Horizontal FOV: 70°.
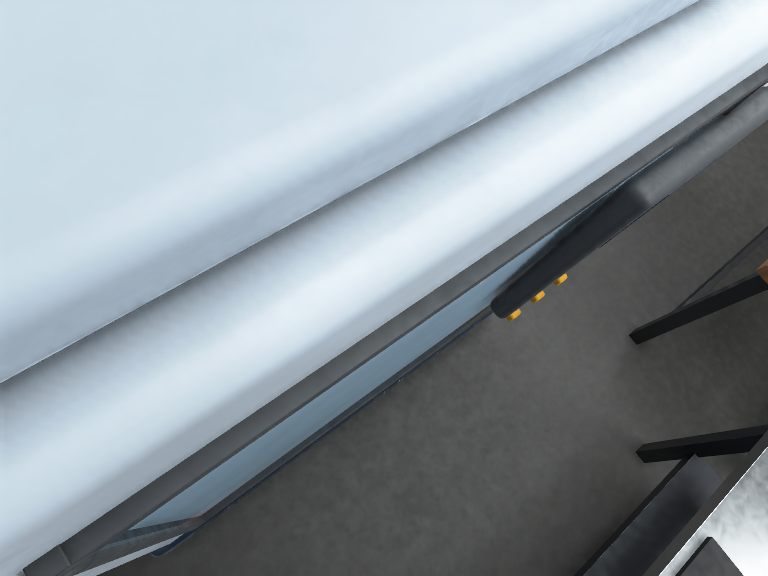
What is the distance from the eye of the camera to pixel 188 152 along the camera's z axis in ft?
1.044

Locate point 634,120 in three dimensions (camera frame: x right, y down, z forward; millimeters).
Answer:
(259, -173, 565)

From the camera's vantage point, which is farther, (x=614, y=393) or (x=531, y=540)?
(x=614, y=393)

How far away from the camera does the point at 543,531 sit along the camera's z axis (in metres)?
2.207

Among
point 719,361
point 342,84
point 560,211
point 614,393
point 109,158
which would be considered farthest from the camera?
point 719,361

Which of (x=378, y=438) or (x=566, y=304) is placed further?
(x=566, y=304)

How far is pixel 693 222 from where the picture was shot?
296.4 cm

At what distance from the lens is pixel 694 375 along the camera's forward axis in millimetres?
2616

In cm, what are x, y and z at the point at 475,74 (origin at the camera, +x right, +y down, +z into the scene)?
(6.7, -15.7, 40.2)

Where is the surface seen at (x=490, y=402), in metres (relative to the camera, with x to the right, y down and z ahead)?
(0.460, 0.494, 2.359)

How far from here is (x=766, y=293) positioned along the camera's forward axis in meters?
2.889

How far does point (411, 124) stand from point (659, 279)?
276.2 cm

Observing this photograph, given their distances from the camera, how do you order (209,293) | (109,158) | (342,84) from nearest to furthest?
(109,158)
(342,84)
(209,293)

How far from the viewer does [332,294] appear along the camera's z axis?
1.368 ft

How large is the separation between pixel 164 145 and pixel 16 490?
226mm

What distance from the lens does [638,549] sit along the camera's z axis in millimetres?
1926

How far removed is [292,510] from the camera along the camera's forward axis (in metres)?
2.048

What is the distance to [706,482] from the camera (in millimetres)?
2070

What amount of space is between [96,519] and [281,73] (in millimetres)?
393

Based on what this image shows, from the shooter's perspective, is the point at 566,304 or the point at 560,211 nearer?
the point at 560,211

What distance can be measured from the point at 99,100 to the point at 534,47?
313mm

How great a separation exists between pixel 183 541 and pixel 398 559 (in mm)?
782

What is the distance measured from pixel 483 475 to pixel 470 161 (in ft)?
6.538
